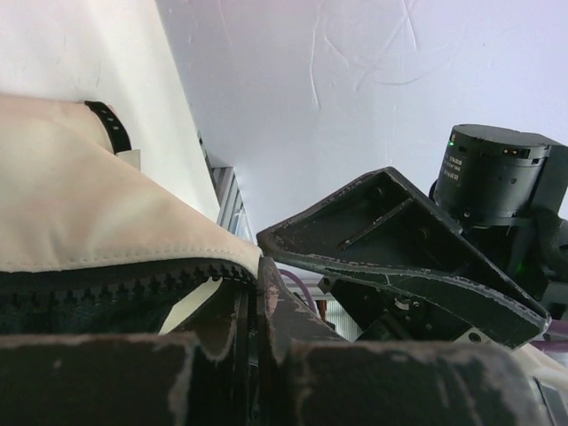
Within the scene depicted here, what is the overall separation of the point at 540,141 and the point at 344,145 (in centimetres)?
31.4

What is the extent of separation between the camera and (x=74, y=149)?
0.542 feet

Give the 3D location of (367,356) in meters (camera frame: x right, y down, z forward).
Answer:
(0.007, 0.012, 0.033)

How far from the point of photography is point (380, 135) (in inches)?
20.88

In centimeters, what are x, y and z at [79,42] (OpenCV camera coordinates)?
(-12.8, -10.7, 23.2)

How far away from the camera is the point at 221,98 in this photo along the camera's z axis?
502mm

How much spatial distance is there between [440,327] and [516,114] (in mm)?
394

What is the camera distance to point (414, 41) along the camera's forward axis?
0.443 meters

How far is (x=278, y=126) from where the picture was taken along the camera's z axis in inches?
20.84

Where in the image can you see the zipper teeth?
(59, 296)

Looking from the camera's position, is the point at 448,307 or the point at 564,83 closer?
the point at 448,307

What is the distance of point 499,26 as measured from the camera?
42.8 cm

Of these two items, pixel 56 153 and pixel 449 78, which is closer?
pixel 56 153

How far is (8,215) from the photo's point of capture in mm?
125

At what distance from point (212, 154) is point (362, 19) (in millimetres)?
269

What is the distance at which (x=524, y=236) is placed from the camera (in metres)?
0.263

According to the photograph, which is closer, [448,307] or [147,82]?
[448,307]

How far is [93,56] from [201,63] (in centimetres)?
23.8
